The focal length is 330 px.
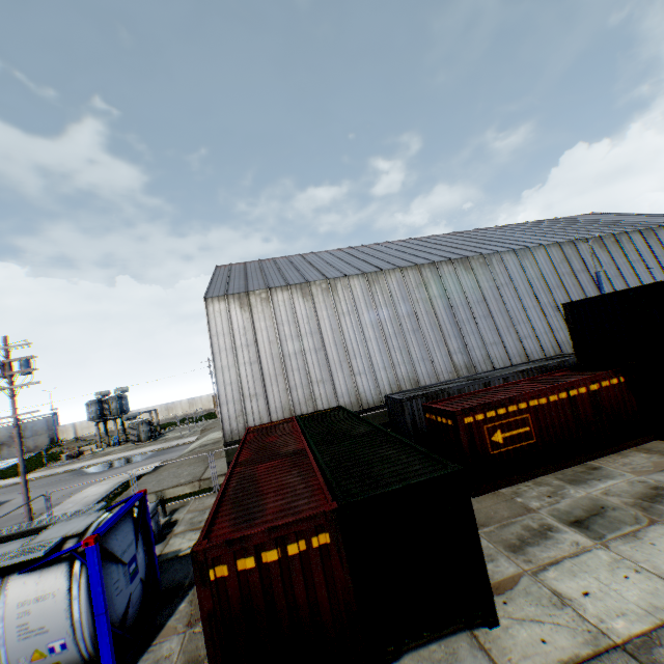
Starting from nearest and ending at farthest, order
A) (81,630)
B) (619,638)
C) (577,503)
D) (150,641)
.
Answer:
(619,638)
(81,630)
(150,641)
(577,503)

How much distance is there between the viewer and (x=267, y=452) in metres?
11.7

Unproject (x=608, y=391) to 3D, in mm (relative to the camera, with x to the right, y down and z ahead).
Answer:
(10768, 2323, 12930)

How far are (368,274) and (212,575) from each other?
21.6 meters

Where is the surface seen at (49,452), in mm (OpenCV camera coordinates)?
(-41700, 17828, 48969)

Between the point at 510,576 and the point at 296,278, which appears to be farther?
the point at 296,278

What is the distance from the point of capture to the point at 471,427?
11.8 meters

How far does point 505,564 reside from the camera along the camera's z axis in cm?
798

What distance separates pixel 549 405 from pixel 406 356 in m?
11.1

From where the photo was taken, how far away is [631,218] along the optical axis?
36.2 metres

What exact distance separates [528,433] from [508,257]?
1923 centimetres

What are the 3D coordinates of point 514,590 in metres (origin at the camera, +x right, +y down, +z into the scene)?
(3.93, 5.59, 7.17)

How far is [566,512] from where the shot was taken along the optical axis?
31.4 ft

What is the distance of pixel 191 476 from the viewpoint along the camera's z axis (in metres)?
19.6

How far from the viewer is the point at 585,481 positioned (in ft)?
36.1

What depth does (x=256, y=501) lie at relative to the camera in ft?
24.5

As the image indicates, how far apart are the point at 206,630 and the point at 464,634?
478 centimetres

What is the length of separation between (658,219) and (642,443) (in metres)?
33.7

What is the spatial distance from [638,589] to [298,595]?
265 inches

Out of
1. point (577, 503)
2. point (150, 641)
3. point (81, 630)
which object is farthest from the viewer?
point (577, 503)

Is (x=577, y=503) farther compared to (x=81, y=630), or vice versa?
(x=577, y=503)

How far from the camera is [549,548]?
8242 mm

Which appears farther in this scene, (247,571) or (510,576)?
(510,576)
